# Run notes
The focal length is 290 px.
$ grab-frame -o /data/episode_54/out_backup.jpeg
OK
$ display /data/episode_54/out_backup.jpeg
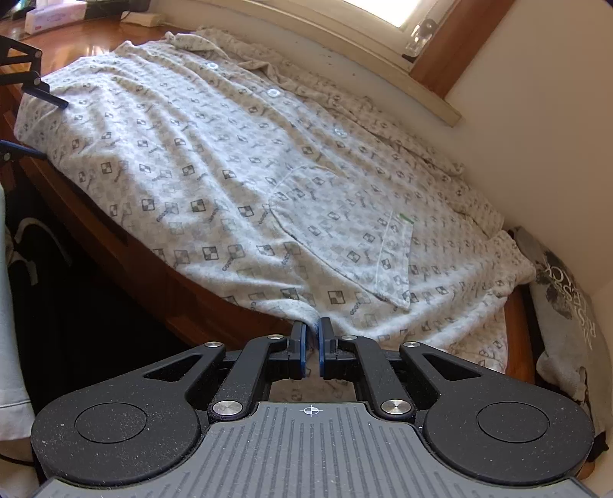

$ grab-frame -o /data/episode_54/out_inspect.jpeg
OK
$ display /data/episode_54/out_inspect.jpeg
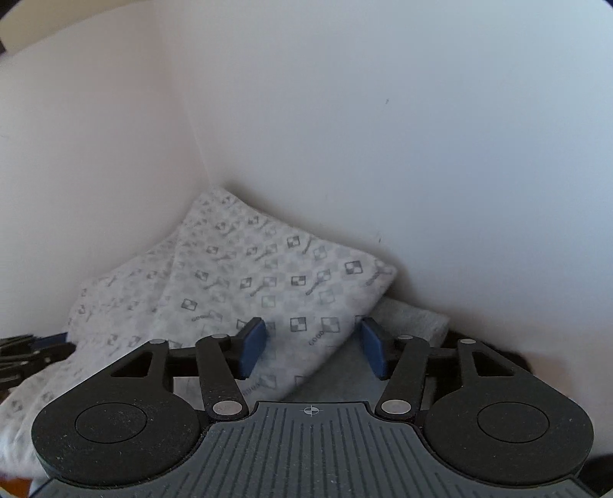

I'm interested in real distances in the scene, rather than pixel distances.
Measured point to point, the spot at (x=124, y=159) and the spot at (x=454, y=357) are 377 mm apart.
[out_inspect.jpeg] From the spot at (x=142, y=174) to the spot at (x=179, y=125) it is 78 mm.
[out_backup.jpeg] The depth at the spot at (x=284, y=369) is 87 mm.
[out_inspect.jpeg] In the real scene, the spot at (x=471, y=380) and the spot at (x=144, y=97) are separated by 406 mm, point to point.
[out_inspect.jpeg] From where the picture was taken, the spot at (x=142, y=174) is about 298 mm away.
